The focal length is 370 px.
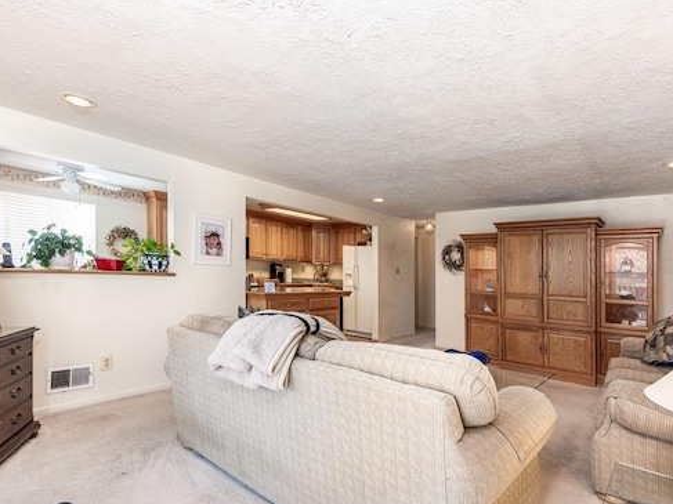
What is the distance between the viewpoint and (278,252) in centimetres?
648

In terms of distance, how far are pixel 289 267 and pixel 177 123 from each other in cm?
467

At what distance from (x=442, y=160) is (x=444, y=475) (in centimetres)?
273

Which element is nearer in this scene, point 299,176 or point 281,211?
point 299,176

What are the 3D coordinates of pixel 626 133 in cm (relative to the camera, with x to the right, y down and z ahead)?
(205, -83, 249)

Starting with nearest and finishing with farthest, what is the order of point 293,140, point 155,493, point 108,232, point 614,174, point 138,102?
point 155,493
point 138,102
point 293,140
point 614,174
point 108,232

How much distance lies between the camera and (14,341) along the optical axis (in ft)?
7.96

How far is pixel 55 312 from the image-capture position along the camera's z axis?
117 inches

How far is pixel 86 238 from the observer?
490 centimetres

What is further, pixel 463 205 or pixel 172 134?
pixel 463 205

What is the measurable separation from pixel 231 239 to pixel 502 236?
3314mm

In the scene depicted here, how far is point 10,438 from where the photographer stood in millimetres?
2348

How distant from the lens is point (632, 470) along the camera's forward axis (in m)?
1.53

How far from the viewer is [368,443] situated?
4.33 feet

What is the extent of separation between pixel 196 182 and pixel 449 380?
3265 millimetres

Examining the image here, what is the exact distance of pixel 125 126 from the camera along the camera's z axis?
9.45 feet

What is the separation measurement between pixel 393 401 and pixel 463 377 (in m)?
0.25

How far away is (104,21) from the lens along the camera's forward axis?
5.44 ft

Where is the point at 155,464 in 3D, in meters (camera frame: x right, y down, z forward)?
(-1.04, 1.24, 2.19)

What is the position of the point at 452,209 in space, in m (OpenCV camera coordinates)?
(1.81, -0.65, 5.62)

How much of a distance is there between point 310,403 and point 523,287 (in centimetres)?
386

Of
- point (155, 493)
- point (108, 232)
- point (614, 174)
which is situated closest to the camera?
point (155, 493)

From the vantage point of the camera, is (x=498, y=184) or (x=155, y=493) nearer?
(x=155, y=493)
